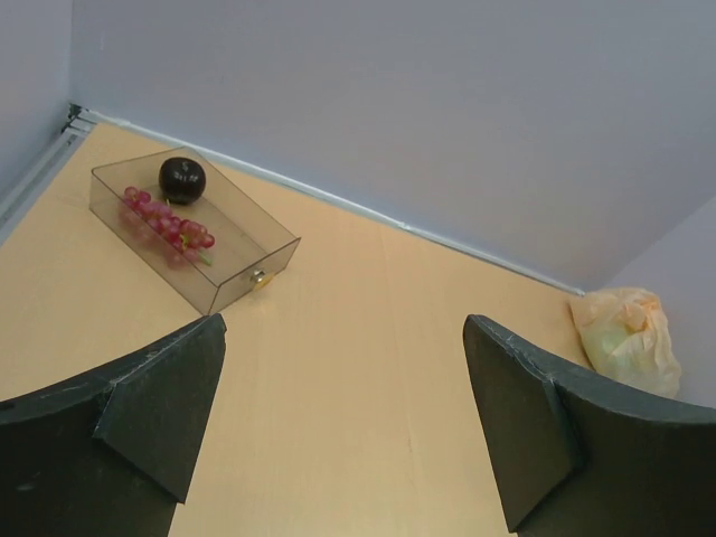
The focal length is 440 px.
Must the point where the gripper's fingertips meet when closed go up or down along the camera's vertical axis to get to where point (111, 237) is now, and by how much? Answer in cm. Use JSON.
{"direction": "up", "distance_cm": 6.3}

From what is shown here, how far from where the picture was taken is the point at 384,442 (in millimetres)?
530

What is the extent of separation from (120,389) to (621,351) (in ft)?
3.003

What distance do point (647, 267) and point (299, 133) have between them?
2.730ft

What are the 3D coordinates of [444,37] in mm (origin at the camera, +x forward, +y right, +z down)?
(662, 127, -362)

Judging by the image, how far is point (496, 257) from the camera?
984mm

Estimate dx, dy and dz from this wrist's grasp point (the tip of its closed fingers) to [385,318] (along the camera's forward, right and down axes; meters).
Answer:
(0.528, 0.043, 0.051)

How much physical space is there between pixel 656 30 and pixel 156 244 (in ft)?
2.587

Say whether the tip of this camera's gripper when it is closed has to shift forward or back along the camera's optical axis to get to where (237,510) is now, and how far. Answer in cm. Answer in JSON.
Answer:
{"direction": "forward", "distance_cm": 25.9}

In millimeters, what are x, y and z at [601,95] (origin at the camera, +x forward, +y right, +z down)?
(734, 407, -303)

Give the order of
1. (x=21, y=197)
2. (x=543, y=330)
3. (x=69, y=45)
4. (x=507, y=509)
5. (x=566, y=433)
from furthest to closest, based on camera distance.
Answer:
(x=543, y=330)
(x=69, y=45)
(x=21, y=197)
(x=507, y=509)
(x=566, y=433)

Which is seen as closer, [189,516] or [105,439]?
[105,439]

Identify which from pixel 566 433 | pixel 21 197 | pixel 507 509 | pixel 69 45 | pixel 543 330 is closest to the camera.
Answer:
pixel 566 433

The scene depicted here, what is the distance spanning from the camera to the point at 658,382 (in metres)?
0.807

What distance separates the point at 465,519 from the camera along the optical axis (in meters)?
0.513

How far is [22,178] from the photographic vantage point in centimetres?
55.7

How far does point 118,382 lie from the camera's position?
0.087m

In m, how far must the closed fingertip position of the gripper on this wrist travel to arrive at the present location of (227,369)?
0.390

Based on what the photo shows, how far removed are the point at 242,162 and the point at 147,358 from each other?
2.426 feet

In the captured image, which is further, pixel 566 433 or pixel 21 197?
pixel 21 197

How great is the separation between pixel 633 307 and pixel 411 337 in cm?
46.8

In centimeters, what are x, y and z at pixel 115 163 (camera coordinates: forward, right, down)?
(55.6, -31.4, -14.2)

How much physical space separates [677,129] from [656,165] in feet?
0.242

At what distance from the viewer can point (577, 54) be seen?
68.5cm

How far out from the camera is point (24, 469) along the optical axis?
0.062 m

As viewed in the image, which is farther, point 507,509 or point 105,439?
point 507,509

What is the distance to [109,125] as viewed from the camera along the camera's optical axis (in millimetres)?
687
